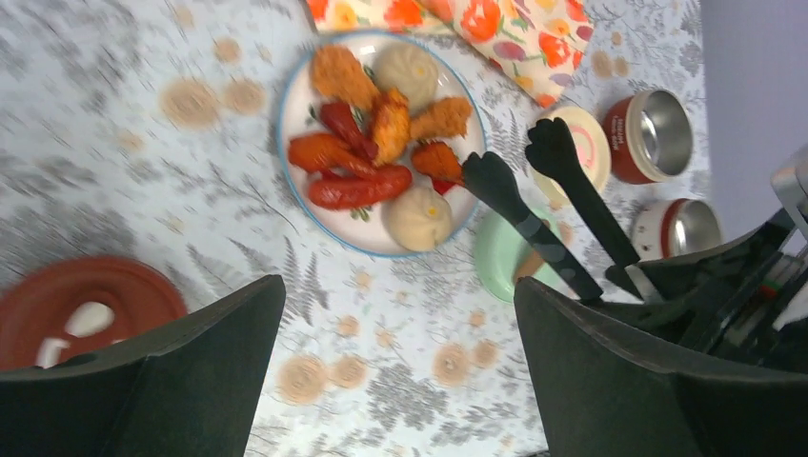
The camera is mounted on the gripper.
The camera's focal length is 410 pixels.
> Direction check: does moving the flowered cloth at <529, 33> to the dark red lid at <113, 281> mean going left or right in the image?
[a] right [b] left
b
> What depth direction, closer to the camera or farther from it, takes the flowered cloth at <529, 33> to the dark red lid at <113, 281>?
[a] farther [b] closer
b
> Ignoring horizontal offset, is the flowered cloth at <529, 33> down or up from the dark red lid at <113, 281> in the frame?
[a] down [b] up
b
